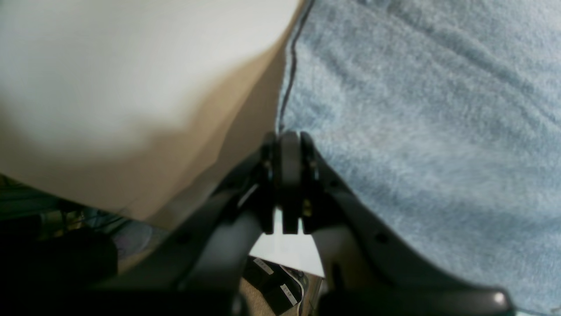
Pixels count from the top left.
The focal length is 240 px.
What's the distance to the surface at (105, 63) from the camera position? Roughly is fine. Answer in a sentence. The surface at (105, 63) is at a depth of 15 cm.
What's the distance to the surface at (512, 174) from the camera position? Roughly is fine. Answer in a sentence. The surface at (512, 174) is at a depth of 20 cm.
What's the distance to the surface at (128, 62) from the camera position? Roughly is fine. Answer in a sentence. The surface at (128, 62) is at a depth of 15 cm.
